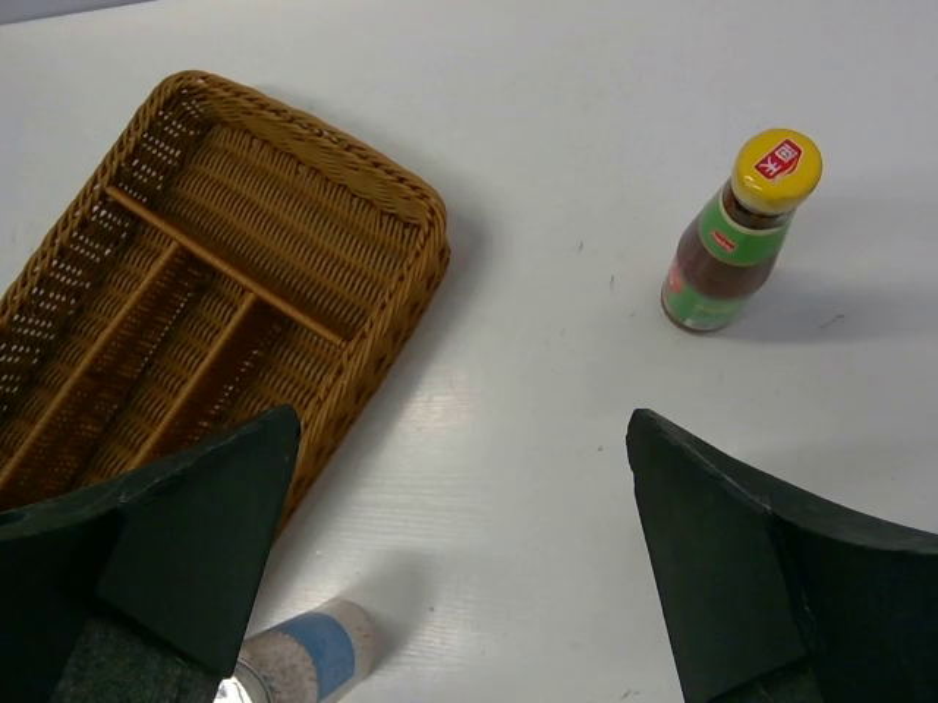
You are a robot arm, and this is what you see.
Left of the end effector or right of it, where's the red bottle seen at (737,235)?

Right

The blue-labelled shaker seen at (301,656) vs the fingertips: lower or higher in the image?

Lower

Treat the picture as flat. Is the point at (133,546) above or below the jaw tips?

Below

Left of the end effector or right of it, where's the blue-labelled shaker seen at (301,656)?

Left

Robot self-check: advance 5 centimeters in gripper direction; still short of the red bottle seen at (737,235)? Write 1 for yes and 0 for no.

1

